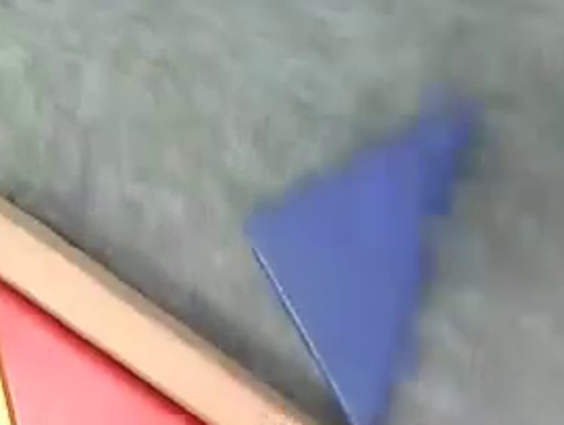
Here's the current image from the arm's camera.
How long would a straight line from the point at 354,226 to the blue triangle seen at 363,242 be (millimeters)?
About 3 mm apart.
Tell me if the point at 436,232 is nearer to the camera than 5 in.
Nope.
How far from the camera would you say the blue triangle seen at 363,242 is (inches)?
6.8 in, roughly.
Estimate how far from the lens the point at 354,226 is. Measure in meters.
Roughly 0.172 m.
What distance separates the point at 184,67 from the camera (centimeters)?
Looks like 17.6 cm.
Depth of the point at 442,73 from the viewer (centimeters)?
Its depth is about 17.3 cm.
